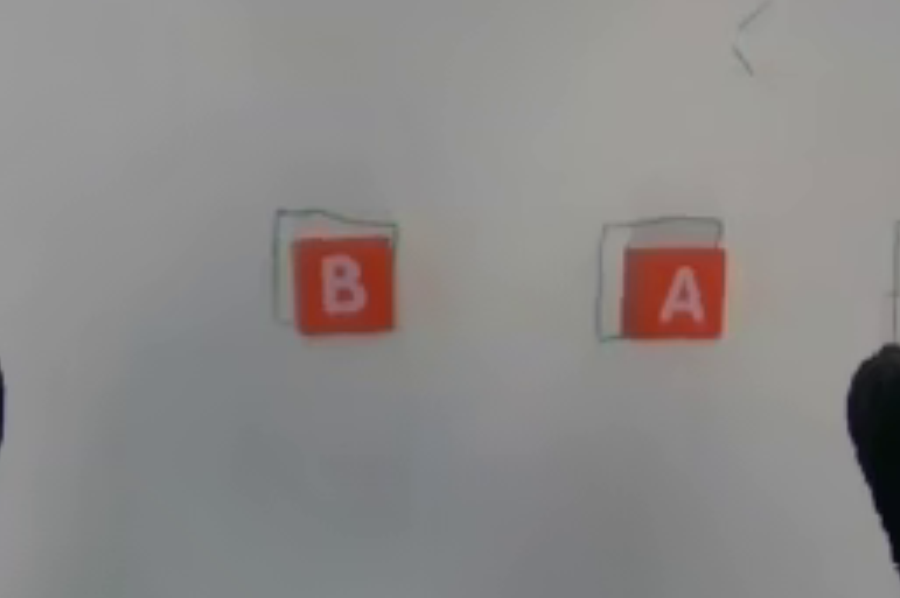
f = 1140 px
is the orange block near (344,267) thinner than 0.5 inches across
True or false?
false

How far away does the orange block near (344,267) sit from the point where this was shot in inches?
14

